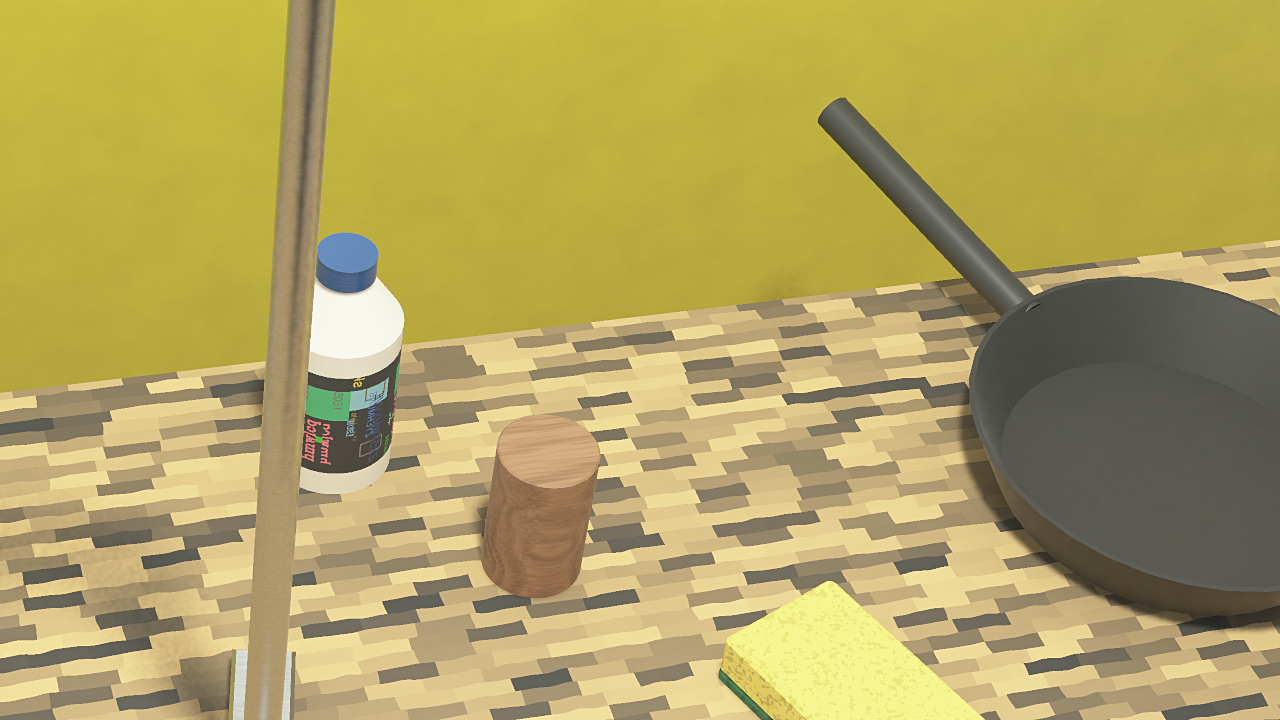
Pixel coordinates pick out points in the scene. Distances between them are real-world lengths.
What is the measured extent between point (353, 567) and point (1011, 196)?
734 mm

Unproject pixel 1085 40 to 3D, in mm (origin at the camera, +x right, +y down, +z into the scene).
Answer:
(302, -217, 1828)

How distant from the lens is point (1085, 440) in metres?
1.479

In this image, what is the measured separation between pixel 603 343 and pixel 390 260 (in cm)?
31.4

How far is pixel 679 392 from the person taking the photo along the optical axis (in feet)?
4.817

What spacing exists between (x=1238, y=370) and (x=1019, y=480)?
0.547ft

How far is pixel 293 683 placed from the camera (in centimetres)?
126.7

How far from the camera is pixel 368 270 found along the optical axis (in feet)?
4.269

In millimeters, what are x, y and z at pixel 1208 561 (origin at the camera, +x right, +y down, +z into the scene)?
(300, 106, 1423)

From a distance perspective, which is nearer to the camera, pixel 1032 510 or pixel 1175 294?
pixel 1032 510

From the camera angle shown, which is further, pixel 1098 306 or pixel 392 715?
pixel 1098 306

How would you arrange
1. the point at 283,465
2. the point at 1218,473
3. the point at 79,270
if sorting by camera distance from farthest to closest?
1. the point at 79,270
2. the point at 1218,473
3. the point at 283,465

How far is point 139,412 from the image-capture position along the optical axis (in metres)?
1.400

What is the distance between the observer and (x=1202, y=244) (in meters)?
2.014

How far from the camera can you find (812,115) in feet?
5.889

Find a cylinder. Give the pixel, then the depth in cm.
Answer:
(539, 505), 129.7 cm

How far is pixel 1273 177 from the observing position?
1.988 metres

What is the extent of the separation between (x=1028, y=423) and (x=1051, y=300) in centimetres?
7.3
